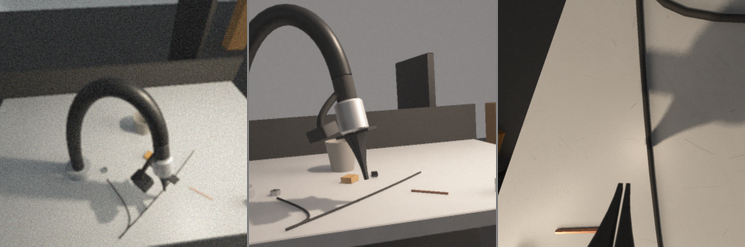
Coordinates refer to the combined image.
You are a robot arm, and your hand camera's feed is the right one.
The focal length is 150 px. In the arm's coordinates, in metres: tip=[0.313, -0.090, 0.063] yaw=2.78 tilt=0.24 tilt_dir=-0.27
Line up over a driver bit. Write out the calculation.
Driver bit: at (576, 230)
Going straight down, the gripper lands at: (639, 159)
Offset right in the image ≈ -0.072 m
Offset up in the image ≈ -0.100 m
Image right, in the arm's axes = (cos(yaw), sin(yaw)) = (cos(2.78), sin(2.78)) = (-0.935, 0.354)
Image up, in the arm's axes = (-sin(yaw), cos(yaw)) = (-0.354, -0.935)
Move = offset right * image right + offset up * image up = -0.072 * (-0.935, 0.354) + (-0.100) * (-0.354, -0.935) = (0.103, 0.068) m
Target = tip + move = (0.313, -0.090) + (0.103, 0.068) = (0.416, -0.022) m
Distance to move = sqrt(0.103^2 + 0.068^2) = 0.123 m
Lined up to begin with (within 0.02 m)? 0.123 >= 0.02, so no
